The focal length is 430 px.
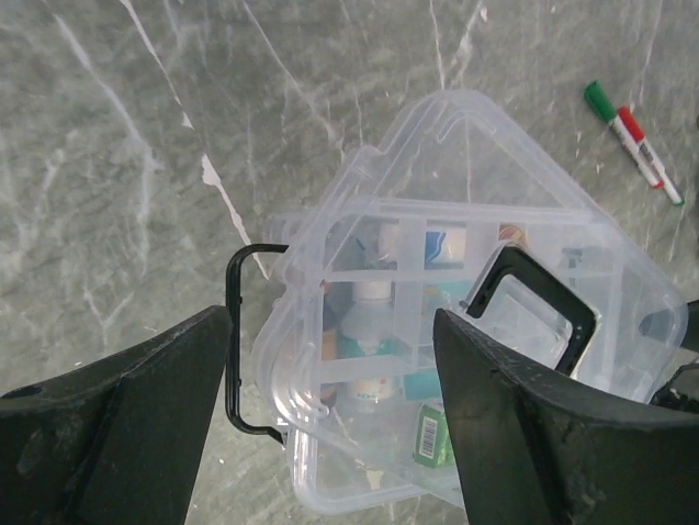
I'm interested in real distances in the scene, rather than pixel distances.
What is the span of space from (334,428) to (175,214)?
179 mm

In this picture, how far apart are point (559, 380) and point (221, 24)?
301mm

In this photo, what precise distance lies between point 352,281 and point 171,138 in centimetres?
17.1

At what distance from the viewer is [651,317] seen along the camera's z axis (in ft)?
0.906

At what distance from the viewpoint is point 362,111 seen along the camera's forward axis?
330mm

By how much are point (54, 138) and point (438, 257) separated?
24.1cm

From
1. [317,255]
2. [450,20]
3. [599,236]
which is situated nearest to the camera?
[317,255]

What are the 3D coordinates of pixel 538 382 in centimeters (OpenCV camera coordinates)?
(3.7, 2.4, 8.4)

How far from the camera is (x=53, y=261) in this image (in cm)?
26.7

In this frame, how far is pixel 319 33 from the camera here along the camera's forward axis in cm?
31.1

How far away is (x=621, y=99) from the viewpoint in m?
0.426

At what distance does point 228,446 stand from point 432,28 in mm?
363

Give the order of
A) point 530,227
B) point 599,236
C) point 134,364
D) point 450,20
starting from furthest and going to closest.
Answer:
point 450,20
point 599,236
point 530,227
point 134,364

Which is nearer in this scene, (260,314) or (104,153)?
(104,153)

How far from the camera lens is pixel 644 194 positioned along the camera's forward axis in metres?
0.453

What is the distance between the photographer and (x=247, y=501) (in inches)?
13.09

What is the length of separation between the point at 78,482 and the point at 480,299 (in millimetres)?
170

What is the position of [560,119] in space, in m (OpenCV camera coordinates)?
(0.197, -0.134, 0.401)

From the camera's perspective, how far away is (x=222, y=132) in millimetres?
295

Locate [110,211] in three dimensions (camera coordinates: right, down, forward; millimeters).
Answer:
(-155, -33, 276)

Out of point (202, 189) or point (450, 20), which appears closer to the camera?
point (202, 189)

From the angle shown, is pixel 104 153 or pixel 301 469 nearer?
pixel 301 469

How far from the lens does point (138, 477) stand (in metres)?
0.091
